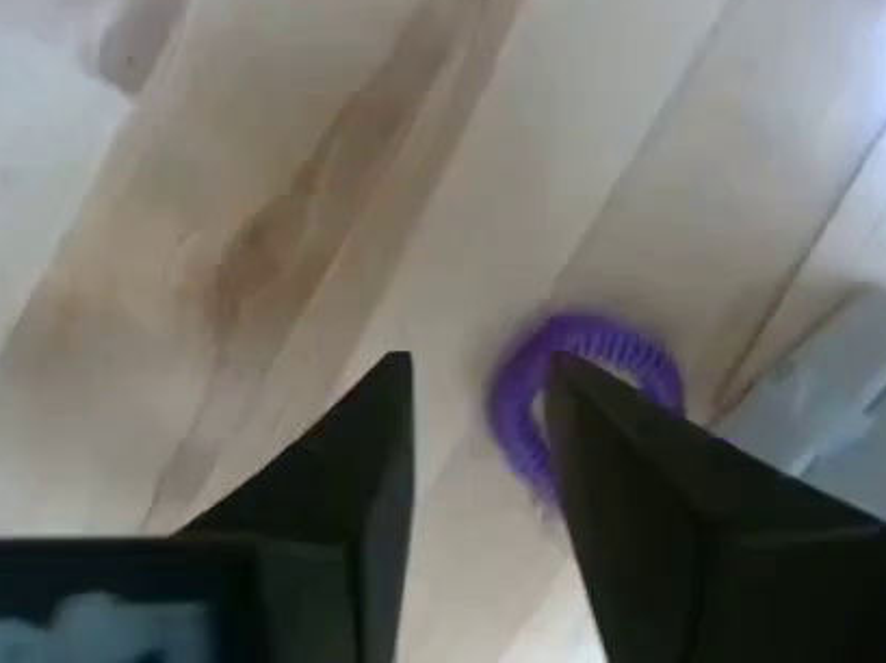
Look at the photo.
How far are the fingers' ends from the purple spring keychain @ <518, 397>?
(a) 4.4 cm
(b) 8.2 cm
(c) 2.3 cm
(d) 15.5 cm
(a)
